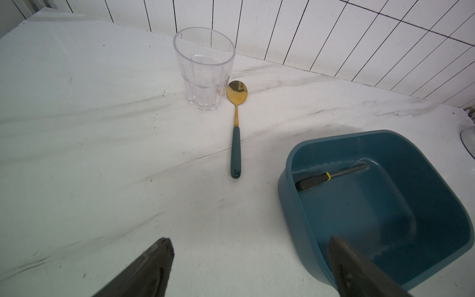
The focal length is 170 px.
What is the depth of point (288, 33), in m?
0.378
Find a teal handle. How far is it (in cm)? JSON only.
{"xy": [236, 135], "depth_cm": 26.6}
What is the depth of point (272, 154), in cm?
27.5
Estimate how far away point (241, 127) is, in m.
0.287
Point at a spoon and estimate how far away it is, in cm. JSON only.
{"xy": [236, 92], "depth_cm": 30.3}
